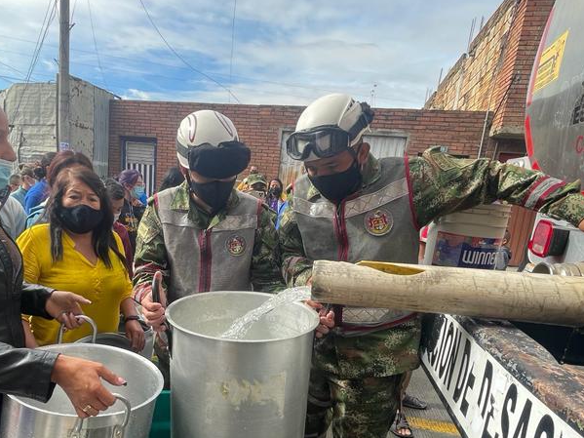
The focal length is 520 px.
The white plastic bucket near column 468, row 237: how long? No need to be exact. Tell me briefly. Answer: It's about 0.3 m long.
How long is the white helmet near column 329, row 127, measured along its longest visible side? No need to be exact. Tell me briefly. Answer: 0.3 m.
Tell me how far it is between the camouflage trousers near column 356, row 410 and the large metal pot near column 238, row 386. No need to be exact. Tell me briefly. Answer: Approximately 0.6 m.
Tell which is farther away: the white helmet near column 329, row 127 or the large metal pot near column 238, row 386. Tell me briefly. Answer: The white helmet, I'd say.
